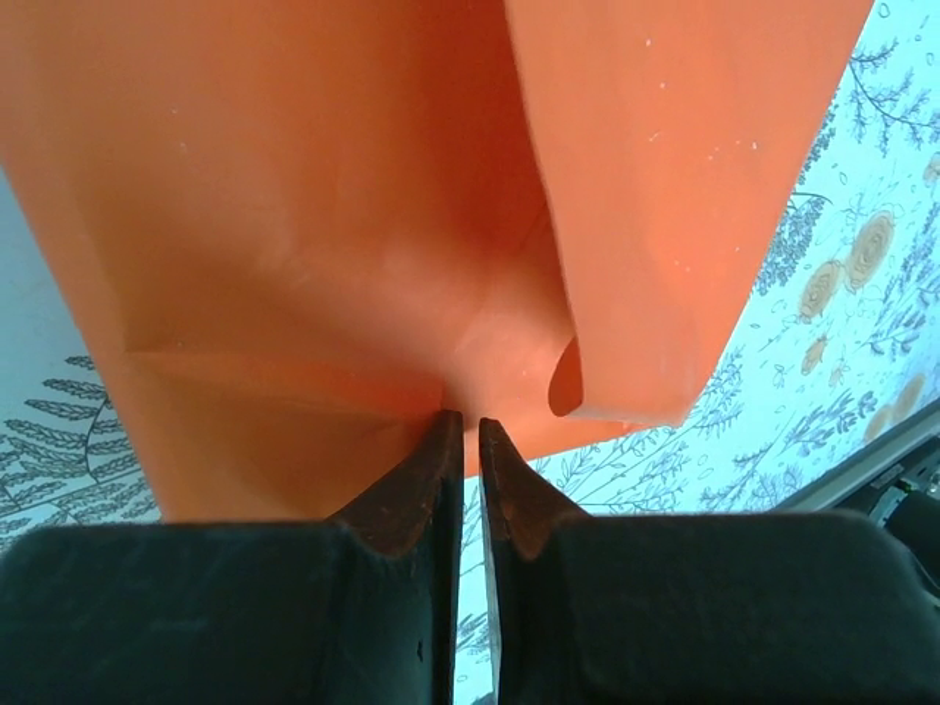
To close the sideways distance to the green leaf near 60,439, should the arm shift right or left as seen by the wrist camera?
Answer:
left
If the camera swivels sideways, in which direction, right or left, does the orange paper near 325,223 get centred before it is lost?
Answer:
left
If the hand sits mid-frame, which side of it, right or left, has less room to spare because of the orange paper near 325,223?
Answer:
left
